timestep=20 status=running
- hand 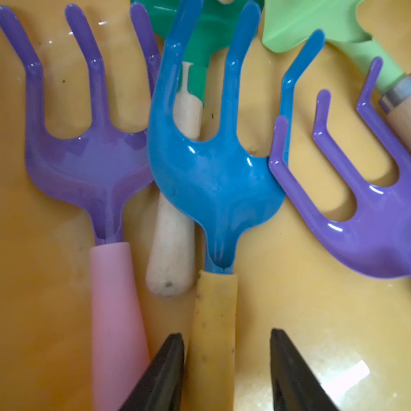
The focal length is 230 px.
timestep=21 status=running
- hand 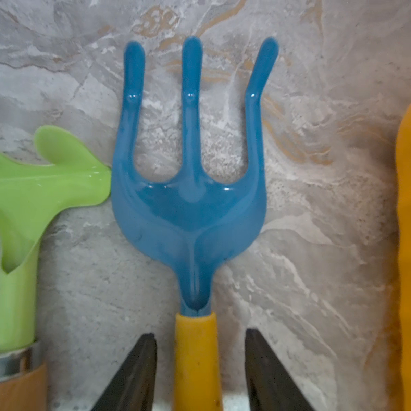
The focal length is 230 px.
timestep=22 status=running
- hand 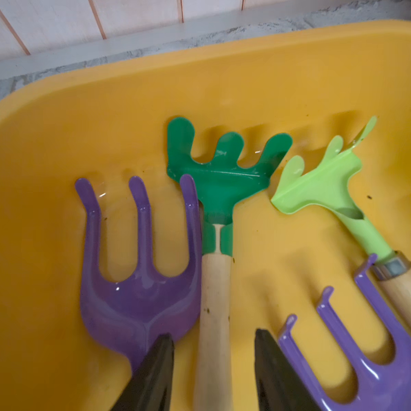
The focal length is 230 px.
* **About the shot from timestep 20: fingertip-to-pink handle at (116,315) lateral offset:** 4.6 cm to the left
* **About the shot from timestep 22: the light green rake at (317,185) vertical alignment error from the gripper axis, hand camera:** 3.3 cm up
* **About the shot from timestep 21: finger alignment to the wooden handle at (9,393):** 6.8 cm to the left and 0.3 cm down
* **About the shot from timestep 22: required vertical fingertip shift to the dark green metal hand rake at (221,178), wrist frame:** 3.8 cm up
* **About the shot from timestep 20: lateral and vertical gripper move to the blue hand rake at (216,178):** 0.5 cm to the left and 5.1 cm up
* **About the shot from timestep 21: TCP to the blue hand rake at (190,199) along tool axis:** 3.1 cm
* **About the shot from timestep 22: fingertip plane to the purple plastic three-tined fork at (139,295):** 3.3 cm
